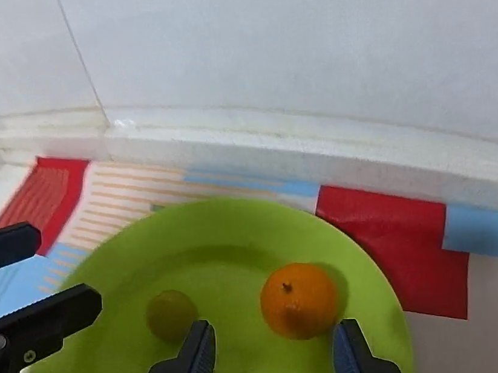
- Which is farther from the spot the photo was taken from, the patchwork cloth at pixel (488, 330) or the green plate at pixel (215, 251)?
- the green plate
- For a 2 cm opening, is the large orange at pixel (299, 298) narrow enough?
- no
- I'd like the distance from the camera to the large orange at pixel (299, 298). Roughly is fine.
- approx. 18 cm
